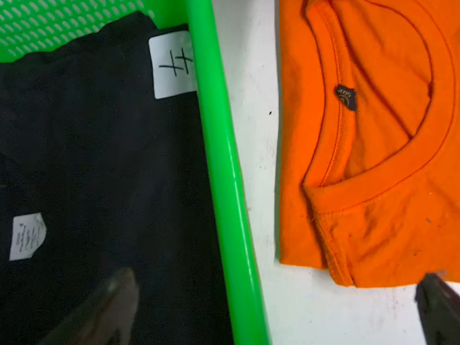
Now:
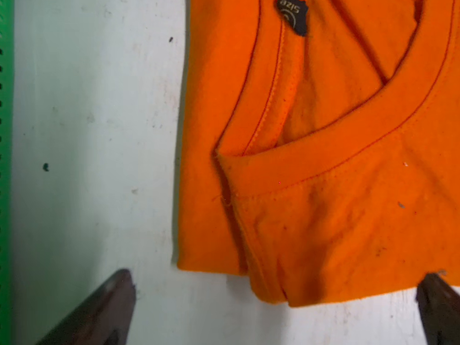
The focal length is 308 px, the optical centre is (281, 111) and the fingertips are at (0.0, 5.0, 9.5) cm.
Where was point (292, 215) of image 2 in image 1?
[354, 226]
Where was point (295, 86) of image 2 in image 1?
[350, 142]
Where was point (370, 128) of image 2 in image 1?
[402, 167]
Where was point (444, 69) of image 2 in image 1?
[451, 128]
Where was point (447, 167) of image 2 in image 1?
out of view
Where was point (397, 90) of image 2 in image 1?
[420, 142]
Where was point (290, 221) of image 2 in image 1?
[353, 230]
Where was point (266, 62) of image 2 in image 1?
[331, 128]
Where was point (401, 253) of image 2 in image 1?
[431, 254]
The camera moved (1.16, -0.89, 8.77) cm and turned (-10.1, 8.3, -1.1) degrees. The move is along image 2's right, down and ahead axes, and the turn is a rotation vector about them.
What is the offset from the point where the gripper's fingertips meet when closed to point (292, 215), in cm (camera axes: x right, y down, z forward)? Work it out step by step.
Same point in image 1: (354, 226)
Lens distortion: small, but non-square pixels can throw off triangulation
Estimated depth ≈ 13.9 cm
Right of the camera ≈ 0.5 cm
Down from the camera ≈ 4.4 cm
Offset = (right, down, depth) - fingertips = (0.5, 4.4, 13.9) - (0.0, 5.0, 9.5) = (0.5, -0.6, 4.4) cm
If I closed now, would that point be between the fingertips? no
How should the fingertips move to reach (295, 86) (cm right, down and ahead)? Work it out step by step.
Same point in image 1: (350, 142)
Lens distortion: small
Without the rotation = (350, 142) rotated by (10.1, -8.3, 1.1) degrees = (304, 88)
Parallax in x = 304 - 295 = 9 px, too small to triangulate
Estimated depth ≈ 14.5 cm
Right of the camera = (x - centre x) × depth / focal length = (295 - 281) × 14.5 / 308 = 0.7 cm
Down from the camera = (y - centre y) × depth / focal length = (86 - 111) × 14.5 / 308 = -1.2 cm
Offset = (right, down, depth) - fingertips = (0.7, -1.2, 14.5) - (0.0, 5.0, 9.5) = (0.7, -6.2, 5.0) cm
If I closed now, would that point be between the fingertips? no
